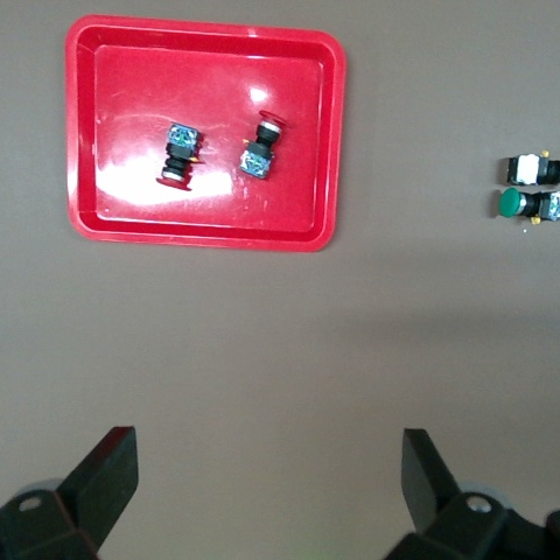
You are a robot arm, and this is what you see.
The red tray at pixel (140, 75) is roughly 13.1 inches across.
The red tray at pixel (140, 75) has a depth from the camera of 22.1 inches.
